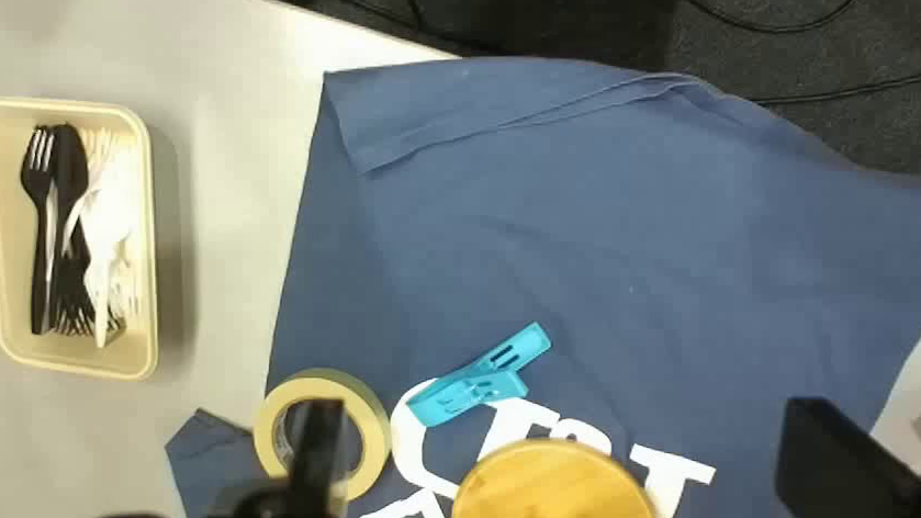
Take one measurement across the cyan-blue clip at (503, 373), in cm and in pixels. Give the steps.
Real size ≈ 12.2 cm
Opposite edges: (421, 422), (550, 346)
Size in the image = √((550 - 421)² + (422 - 346)²) = 150 px
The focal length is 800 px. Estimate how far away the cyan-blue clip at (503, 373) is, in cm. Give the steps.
Depth = focal length × real size / size in the image = 800 × 12.2 / 150 = 65.1 cm
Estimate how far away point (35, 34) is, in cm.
64.6
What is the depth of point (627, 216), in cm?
56.8
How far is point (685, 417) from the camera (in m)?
0.602
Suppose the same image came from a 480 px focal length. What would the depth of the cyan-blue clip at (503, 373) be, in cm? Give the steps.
Depth = focal length × real size / size in the image = 480 × 12.2 / 150 = 39.0 cm
